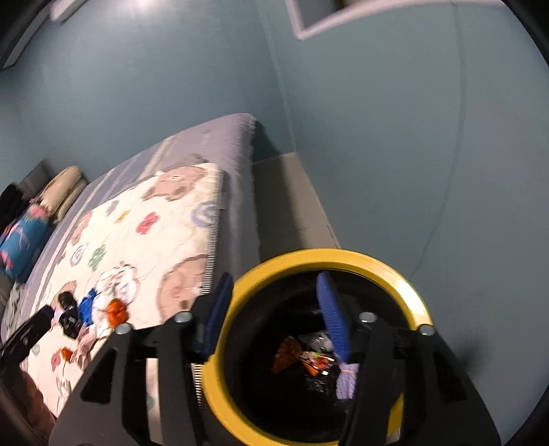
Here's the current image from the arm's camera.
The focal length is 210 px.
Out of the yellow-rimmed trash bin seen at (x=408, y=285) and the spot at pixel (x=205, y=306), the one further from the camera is the yellow-rimmed trash bin seen at (x=408, y=285).
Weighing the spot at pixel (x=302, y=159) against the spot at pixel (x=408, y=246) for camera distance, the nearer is the spot at pixel (x=408, y=246).
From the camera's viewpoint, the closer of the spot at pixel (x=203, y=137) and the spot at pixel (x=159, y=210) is the spot at pixel (x=159, y=210).
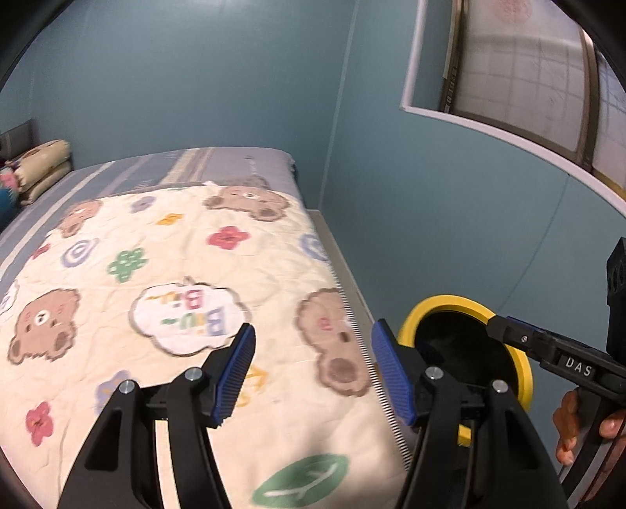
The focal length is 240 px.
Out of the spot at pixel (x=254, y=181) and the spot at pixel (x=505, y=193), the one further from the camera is the spot at pixel (x=254, y=181).
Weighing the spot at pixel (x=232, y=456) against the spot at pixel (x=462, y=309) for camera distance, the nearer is the spot at pixel (x=232, y=456).
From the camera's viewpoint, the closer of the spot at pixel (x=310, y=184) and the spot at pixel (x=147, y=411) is the spot at pixel (x=147, y=411).
